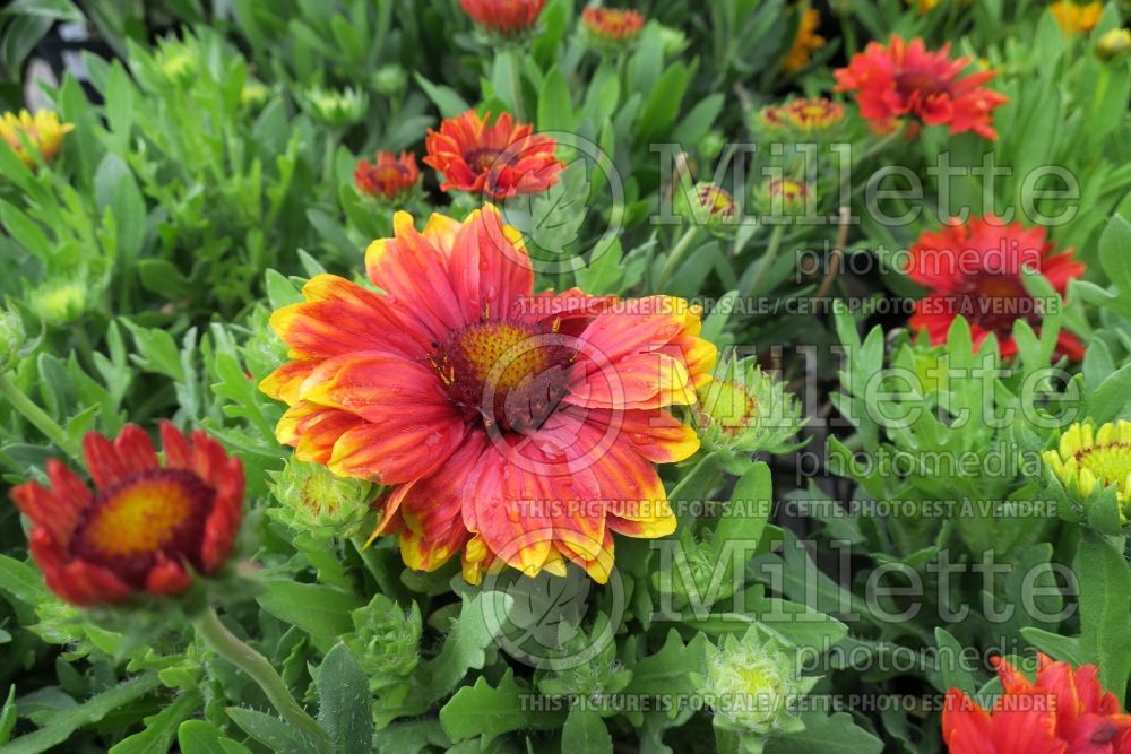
Measure the width of the green flower bud at (x=754, y=684) from the image. In inches, please. -> Edge to edge, the green flower bud at (x=754, y=684) spans 0.8 inches.
Grasp planning: width of the flower center disc at (x=503, y=373)? In inches, please. -> The width across the flower center disc at (x=503, y=373) works out to 1.1 inches.
Estimate the large red and yellow flower at (x=489, y=399)'s real width, not how big it looks in the image. In inches, please. -> In reality, the large red and yellow flower at (x=489, y=399) is 3.2 inches wide.
